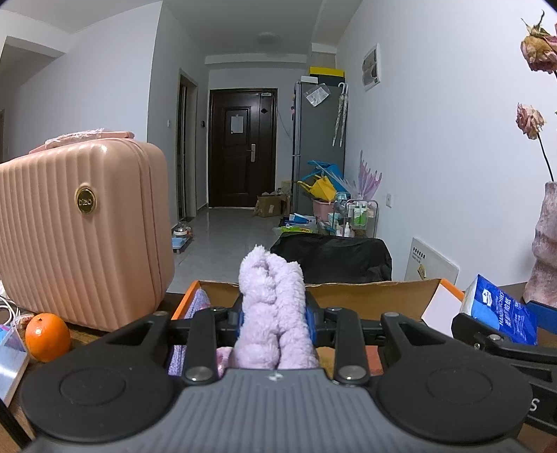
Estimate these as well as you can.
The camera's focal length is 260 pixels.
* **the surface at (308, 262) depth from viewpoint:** 1.06m
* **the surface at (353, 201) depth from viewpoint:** 1.83m
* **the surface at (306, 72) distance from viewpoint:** 3.93m
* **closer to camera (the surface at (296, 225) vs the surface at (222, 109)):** the surface at (296, 225)
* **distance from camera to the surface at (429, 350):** 0.06m
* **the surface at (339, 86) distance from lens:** 2.51m
